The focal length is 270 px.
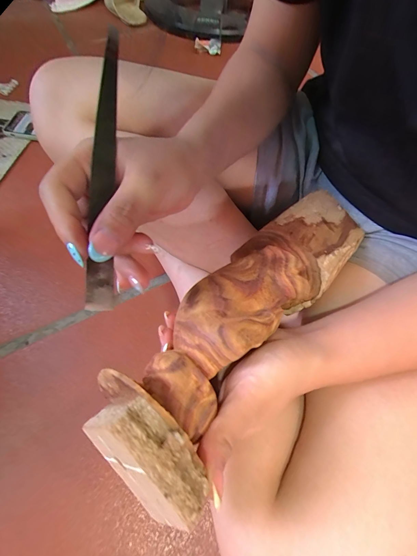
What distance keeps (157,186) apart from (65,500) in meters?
0.339

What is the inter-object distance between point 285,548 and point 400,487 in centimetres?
8.0

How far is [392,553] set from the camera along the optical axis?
152 millimetres

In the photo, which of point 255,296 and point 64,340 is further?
point 64,340

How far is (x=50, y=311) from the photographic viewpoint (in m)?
0.380

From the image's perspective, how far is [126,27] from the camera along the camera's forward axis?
2.784 ft

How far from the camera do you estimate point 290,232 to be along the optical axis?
0.229 meters

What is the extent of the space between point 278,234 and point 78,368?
11.95 inches

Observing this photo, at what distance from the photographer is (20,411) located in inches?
12.51

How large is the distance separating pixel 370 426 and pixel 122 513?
269mm

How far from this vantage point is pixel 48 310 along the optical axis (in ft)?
1.249

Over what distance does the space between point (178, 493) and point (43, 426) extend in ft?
0.964

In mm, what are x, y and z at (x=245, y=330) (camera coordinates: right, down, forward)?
(23, 32, 164)

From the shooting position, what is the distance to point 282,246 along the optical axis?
235mm

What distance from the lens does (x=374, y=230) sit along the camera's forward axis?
299 millimetres

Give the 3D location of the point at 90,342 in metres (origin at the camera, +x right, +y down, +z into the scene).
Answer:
(-0.161, 0.088, 0.363)

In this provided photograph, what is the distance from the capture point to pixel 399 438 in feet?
0.588

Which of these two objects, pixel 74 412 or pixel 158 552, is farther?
pixel 74 412

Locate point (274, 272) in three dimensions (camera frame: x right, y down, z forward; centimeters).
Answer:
(5.2, -0.5, 20.7)

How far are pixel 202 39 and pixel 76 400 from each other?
3.158 feet

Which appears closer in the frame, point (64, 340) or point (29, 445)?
point (29, 445)
